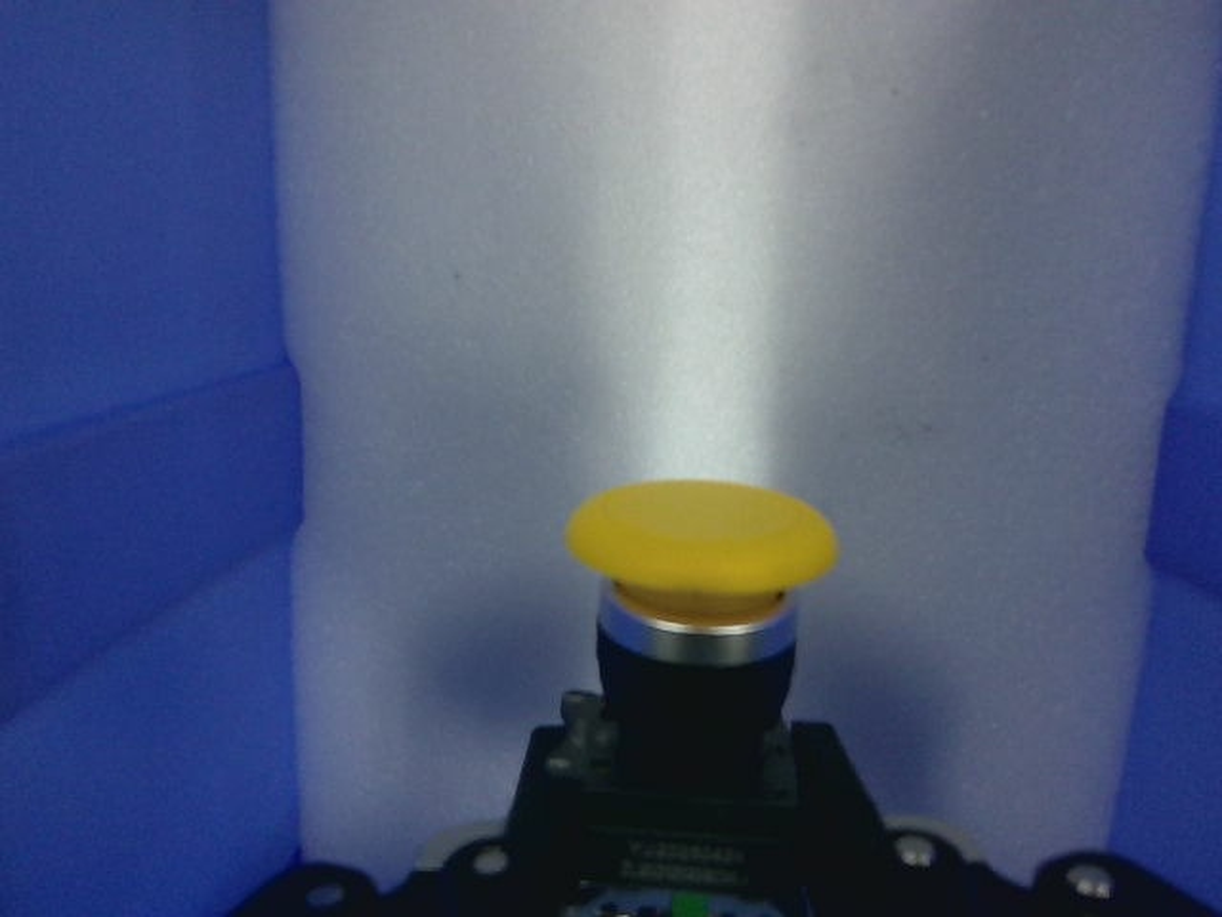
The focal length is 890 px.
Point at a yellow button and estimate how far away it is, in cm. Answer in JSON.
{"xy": [669, 535], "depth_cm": 14.0}
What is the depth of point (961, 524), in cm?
18.4
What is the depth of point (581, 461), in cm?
18.5
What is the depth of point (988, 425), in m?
0.18
